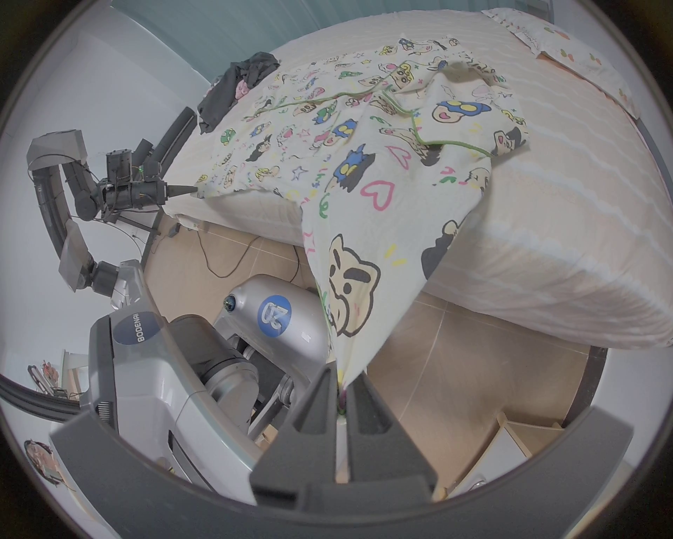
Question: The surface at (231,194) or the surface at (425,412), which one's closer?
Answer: the surface at (231,194)

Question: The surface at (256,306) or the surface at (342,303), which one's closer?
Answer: the surface at (342,303)

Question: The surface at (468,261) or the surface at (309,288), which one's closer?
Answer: the surface at (468,261)

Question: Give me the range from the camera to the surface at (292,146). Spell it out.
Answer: nine inches

